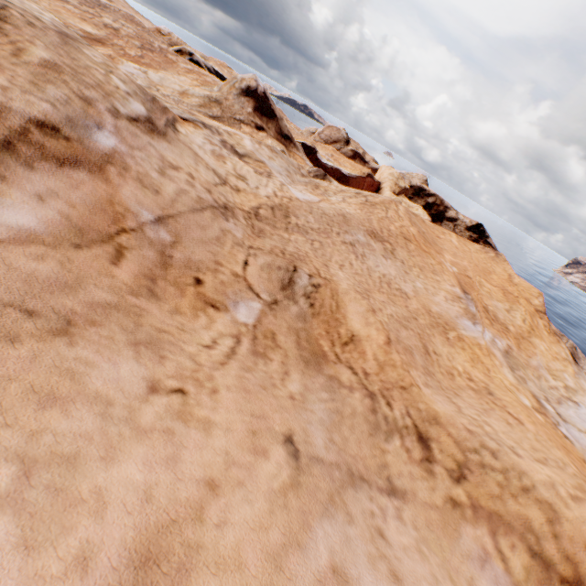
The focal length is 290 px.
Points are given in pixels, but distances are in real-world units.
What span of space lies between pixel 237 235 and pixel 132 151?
7.42ft

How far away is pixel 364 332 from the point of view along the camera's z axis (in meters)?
5.95

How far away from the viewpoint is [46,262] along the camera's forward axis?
2844 mm

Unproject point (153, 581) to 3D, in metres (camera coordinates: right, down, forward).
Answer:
(-0.74, 1.53, 1.55)

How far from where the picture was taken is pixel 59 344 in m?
2.26

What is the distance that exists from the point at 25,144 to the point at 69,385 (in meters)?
3.19

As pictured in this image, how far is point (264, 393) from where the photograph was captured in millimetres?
3660

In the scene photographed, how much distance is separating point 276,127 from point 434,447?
68.5 feet

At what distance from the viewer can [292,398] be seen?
3.98m

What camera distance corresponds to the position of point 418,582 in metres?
2.83

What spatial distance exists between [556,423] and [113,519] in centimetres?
835

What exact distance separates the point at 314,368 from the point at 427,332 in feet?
12.1

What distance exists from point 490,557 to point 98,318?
5145 millimetres

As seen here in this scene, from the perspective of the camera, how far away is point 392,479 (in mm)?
3893

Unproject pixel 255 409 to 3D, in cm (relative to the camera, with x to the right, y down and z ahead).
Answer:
(-42, 131, 329)

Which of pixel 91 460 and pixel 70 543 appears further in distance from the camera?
pixel 91 460

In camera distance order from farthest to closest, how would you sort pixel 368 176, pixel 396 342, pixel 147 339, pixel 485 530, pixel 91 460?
pixel 368 176
pixel 396 342
pixel 485 530
pixel 147 339
pixel 91 460

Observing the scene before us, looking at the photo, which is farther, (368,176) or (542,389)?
(368,176)

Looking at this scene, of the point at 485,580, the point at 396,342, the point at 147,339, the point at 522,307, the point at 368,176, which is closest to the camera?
the point at 147,339

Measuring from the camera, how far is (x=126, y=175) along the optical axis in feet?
15.0

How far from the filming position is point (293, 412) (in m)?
3.72

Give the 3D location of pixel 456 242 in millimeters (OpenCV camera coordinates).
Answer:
(6602, -2053, 11836)

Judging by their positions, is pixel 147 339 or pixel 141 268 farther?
pixel 141 268
